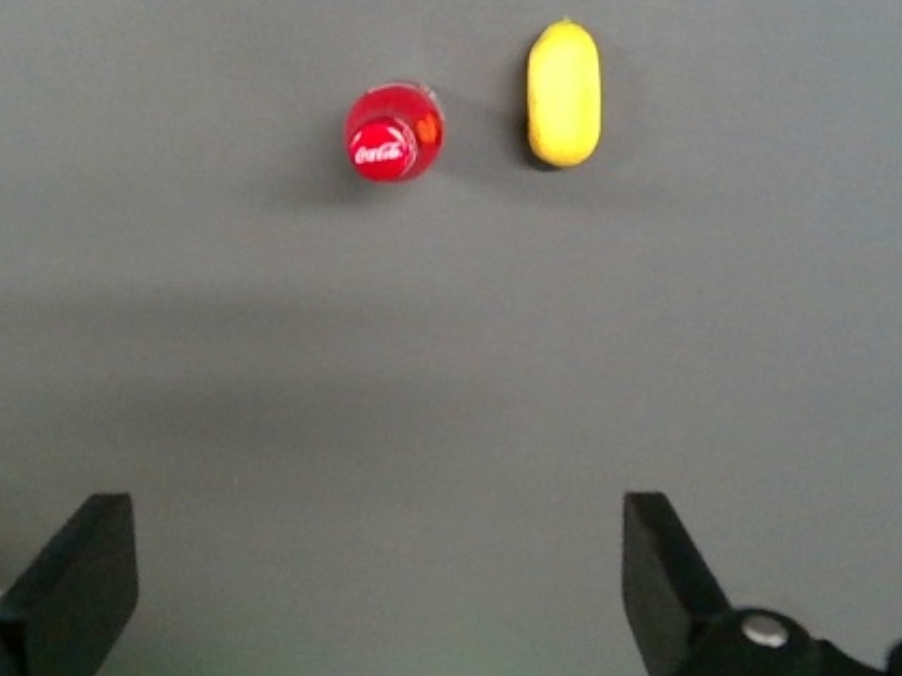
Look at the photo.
To bring the upright coke bottle at <395, 134> to the lemon at <562, 95>, should the robot move it toward the left or the right side of the image?
=> right
gripper goes 10 inches forward, fingertips past the upright coke bottle at <395, 134>? Answer yes or no.
=> yes
